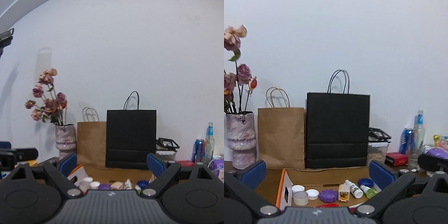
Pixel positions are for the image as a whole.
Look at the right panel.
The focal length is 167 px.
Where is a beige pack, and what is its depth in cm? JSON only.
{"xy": [343, 193], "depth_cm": 45.1}
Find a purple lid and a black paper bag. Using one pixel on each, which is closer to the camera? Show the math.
Purple lid: pixel (329, 195), depth ~ 46.0 cm
Black paper bag: pixel (337, 130), depth ~ 65.0 cm
Depths: 46.0 < 65.0
Answer: purple lid
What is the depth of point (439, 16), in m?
0.721
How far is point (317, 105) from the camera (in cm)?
63.6
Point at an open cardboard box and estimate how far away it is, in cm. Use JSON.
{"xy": [283, 185], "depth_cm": 42.9}
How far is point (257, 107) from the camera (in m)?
0.716
